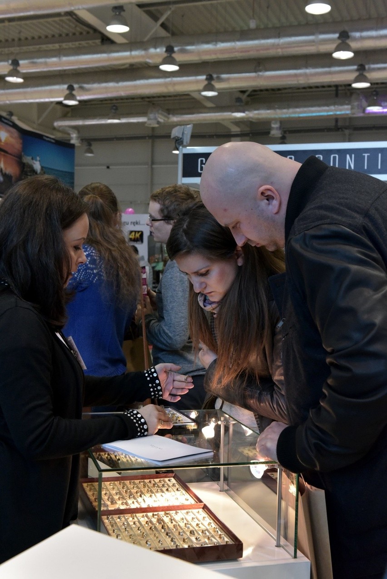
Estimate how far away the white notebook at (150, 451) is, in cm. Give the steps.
Edges: (102, 445), (212, 453)
Real span ~ 24.4 cm
Apparent span = sqrt((212 - 102)**2 + (453 - 445)**2) = 110 px
Focal length ~ 630 px
Distance from the camera = focal length * real span / apparent span = 630 * 24.4 / 110 = 139.7 cm
